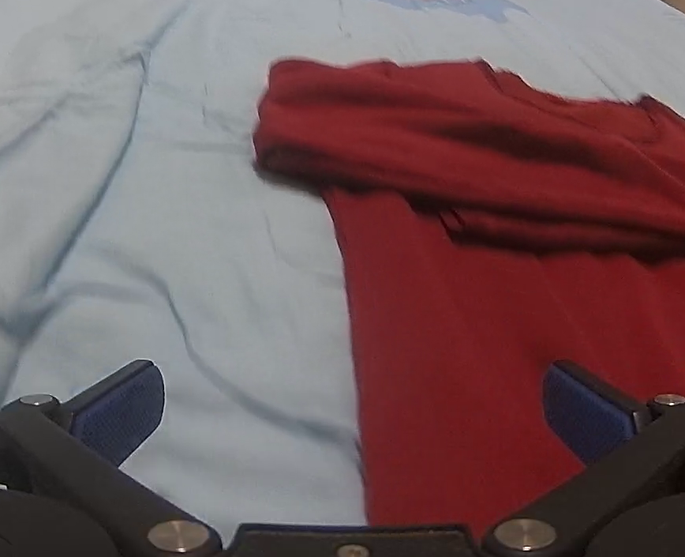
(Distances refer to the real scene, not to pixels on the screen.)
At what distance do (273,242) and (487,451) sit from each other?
149 millimetres

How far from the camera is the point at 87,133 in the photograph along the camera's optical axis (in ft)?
1.079

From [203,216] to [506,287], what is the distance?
0.154 meters

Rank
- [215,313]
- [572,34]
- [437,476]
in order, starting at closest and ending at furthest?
[437,476]
[215,313]
[572,34]

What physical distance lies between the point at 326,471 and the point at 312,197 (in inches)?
6.79

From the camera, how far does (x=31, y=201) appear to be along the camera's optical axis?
0.262 meters

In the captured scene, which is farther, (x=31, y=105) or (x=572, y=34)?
(x=572, y=34)

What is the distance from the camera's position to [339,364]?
0.770ft

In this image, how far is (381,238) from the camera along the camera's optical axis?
0.287 meters

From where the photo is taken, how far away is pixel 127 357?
21.3 centimetres

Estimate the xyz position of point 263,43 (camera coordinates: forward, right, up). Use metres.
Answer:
(0.523, -0.076, 0.220)

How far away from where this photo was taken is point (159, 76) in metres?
0.429

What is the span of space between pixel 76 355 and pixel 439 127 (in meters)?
0.262

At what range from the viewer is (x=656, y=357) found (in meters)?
0.242

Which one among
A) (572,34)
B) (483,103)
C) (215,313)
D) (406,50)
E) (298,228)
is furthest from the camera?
(572,34)

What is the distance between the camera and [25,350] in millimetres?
202

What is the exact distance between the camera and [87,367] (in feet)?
0.668

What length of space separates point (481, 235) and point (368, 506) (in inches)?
6.82

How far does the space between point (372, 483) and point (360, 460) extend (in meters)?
0.018

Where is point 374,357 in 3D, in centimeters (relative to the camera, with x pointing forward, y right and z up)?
(22.8, 1.2, -3.1)

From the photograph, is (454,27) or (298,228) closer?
(298,228)

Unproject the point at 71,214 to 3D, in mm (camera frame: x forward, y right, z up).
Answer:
(268, -134, 29)
